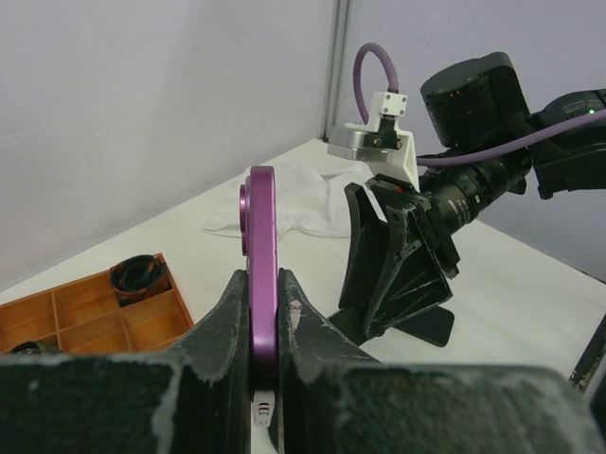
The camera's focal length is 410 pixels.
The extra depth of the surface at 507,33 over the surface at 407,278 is 15.2 in.
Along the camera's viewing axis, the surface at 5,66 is 20.1 in out.
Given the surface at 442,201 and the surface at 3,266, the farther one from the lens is the surface at 3,266.
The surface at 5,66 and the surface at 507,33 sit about 31.1 in from each other.
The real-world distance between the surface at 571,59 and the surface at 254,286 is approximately 30.8 in.
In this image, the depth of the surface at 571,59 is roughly 27.1 in.
